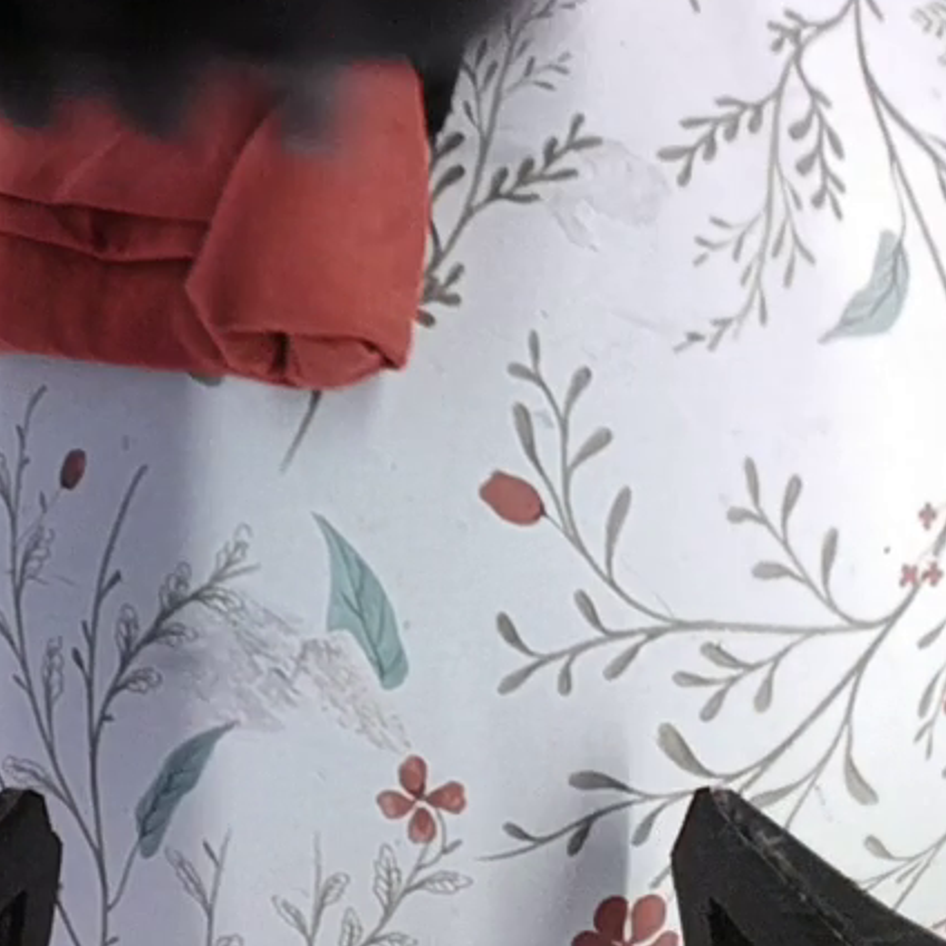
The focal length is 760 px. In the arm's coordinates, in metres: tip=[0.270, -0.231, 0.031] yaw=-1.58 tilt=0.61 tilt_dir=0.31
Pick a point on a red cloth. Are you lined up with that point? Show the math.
Red cloth: at (215, 253)
Where the gripper would land if it went straight down: (404, 778)
Offset right in the picture: about -0.024 m
Offset up in the picture: about 0.084 m
Picture right, in the arm's axes = (cos(yaw), sin(yaw)) = (cos(-1.58), sin(-1.58)) = (-0.009, -1.000)
Picture up, in the arm's axes = (-sin(yaw), cos(yaw)) = (1.000, -0.009)
Move = offset right * picture right + offset up * picture up = -0.024 * (-0.009, -1.000) + 0.084 * (1.000, -0.009) = (0.084, 0.023) m
Target = tip + move = (0.270, -0.231) + (0.084, 0.023) = (0.354, -0.208) m
Length of the move = sqrt(0.084^2 + 0.023^2) = 0.087 m
Lined up (within 0.02 m)? 0.087 >= 0.02, so no
